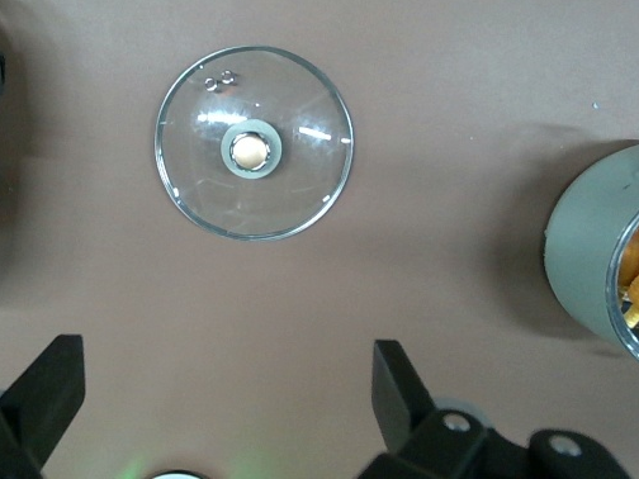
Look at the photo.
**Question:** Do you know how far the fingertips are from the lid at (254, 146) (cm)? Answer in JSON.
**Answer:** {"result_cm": 39.6}

